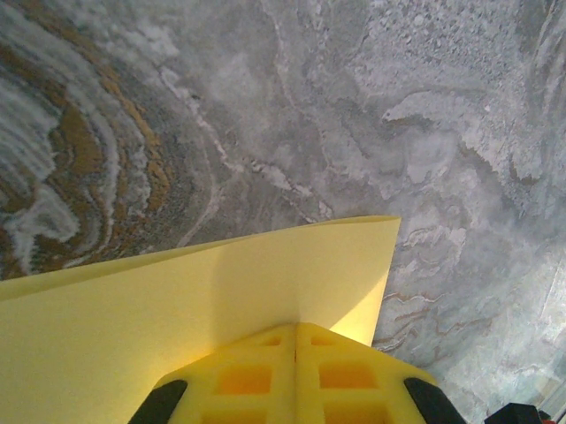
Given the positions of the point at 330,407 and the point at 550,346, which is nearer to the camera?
the point at 330,407

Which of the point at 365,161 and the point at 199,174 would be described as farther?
the point at 365,161

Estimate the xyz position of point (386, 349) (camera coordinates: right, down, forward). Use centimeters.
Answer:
(3.7, 5.0, 12.7)

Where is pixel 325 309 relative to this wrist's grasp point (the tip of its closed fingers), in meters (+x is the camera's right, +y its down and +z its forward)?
(0.009, -0.008, 0.004)

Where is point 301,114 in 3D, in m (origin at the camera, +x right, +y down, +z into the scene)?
(0.003, -0.021, 0.073)

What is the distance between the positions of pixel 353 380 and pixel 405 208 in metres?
0.05

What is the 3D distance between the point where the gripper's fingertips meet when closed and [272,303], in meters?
0.02

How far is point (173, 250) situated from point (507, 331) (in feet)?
0.73

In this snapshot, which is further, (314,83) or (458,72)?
(458,72)

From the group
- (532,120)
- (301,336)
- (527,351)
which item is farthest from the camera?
(527,351)

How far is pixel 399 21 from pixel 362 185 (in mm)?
40

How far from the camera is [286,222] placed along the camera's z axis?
0.261 ft

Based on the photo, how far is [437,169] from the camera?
10.9 cm

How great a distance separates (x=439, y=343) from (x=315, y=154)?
12.1 cm

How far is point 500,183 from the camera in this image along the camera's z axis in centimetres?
13.9

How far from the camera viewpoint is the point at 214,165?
6.5cm

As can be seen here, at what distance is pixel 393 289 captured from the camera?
0.382ft

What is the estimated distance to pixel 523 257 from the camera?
0.18 metres

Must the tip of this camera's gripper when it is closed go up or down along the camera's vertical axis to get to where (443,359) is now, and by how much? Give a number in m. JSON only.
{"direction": "down", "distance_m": 0.035}

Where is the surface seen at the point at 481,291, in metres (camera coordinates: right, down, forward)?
(0.092, 0.037, 0.164)

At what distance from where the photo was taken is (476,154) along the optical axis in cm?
12.0

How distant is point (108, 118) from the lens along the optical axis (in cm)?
5.2

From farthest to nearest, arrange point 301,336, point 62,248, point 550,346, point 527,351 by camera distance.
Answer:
point 550,346 > point 527,351 > point 301,336 > point 62,248

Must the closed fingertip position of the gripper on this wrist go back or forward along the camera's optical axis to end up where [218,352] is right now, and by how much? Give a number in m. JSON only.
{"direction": "back", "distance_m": 0.018}

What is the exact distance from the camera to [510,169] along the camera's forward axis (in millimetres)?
140

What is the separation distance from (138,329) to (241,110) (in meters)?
0.05

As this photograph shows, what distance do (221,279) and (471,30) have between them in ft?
0.32
